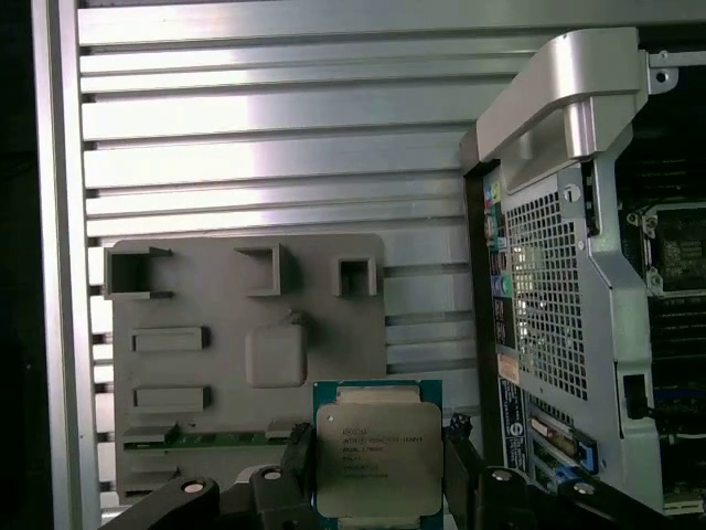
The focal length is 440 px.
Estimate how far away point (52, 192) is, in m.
0.355
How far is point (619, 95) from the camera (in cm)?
19.9
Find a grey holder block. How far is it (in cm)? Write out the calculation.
Location: (354, 273)
Edges: (332, 277), (376, 277)
Size in the image = 376 - 332 = 44 px
Physical size ≈ 3.2 cm
Depth = focal length * physical size / size in the image = 440 * 3.2 / 44 = 32.0 cm
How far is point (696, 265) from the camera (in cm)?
34.7
